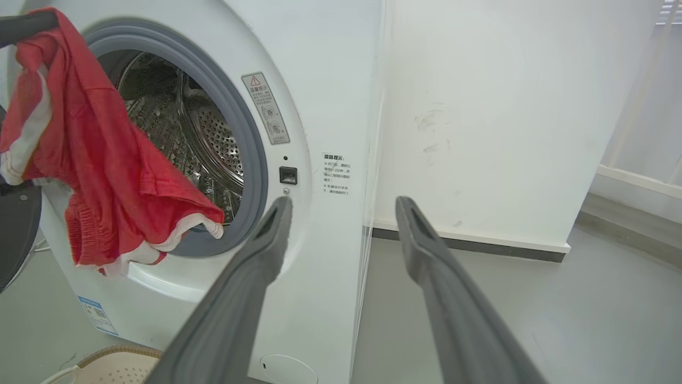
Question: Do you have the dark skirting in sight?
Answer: yes

